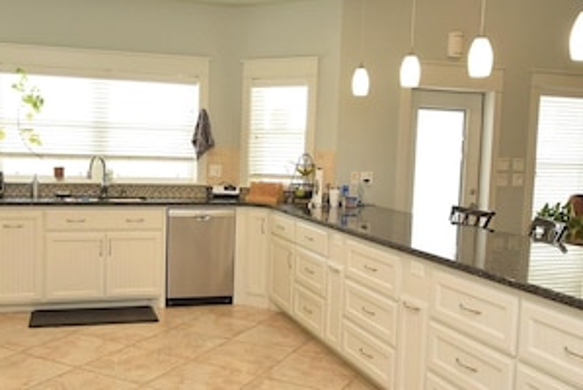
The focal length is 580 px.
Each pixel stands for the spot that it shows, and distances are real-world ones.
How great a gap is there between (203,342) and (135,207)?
1265 mm

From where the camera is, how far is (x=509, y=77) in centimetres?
553

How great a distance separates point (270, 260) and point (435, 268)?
89.1 inches

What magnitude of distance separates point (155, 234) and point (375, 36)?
2.49 metres

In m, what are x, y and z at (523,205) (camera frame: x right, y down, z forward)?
(2.15, 0.10, 5.68)

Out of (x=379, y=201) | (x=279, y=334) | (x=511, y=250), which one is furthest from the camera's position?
(x=379, y=201)

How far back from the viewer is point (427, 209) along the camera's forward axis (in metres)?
5.39

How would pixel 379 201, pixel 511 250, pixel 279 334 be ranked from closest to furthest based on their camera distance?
pixel 511 250 → pixel 279 334 → pixel 379 201

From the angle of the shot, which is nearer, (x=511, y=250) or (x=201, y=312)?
(x=511, y=250)

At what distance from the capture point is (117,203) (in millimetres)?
4571

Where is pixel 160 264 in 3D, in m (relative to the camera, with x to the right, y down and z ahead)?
(-1.09, 0.57, 4.72)

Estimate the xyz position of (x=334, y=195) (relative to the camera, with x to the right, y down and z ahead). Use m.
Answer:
(0.33, 0.00, 4.73)

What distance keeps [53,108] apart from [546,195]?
4.67 m

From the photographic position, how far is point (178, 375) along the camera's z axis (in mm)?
3429

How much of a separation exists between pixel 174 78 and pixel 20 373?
2.89m

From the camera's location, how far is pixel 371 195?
5176 millimetres

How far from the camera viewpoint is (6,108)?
476 cm

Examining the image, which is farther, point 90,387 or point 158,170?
point 158,170

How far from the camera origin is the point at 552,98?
18.9ft

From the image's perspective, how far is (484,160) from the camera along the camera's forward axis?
18.3 feet

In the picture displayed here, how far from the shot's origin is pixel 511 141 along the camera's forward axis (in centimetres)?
558

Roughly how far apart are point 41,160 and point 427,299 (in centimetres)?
358
